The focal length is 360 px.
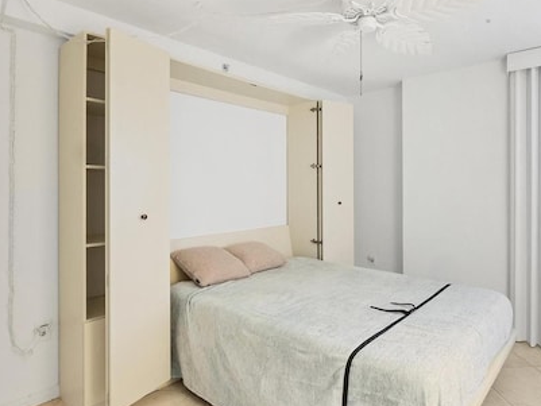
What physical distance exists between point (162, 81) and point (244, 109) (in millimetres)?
1199

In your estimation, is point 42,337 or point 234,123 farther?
point 234,123

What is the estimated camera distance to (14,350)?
245 centimetres

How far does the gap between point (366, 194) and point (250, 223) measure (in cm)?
165

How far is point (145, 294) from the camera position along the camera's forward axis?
2.36 metres

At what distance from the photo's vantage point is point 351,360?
170 cm

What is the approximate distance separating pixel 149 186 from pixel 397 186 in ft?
9.36

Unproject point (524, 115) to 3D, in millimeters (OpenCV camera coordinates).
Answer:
(2274, -785, 2935)

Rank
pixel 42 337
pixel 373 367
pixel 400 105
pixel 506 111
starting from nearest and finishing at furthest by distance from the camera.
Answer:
pixel 373 367 → pixel 42 337 → pixel 506 111 → pixel 400 105

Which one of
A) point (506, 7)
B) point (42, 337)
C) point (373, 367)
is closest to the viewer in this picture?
point (373, 367)

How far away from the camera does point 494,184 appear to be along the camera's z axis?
126 inches

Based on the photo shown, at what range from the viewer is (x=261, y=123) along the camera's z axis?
3.67 meters

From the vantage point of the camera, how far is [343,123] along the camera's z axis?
3.87 meters

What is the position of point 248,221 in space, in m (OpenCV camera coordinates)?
(-0.18, 0.17, 3.60)

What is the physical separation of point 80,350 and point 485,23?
3.41 metres

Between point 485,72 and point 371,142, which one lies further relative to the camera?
point 371,142

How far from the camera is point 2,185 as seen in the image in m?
2.36

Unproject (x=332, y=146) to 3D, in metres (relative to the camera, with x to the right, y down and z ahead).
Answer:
(0.68, -0.61, 3.75)

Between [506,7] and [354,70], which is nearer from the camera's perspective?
[506,7]

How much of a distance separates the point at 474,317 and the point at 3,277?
9.13 feet

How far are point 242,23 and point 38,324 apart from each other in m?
2.41

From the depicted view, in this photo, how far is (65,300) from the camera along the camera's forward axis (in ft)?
8.18

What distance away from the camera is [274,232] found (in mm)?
3801
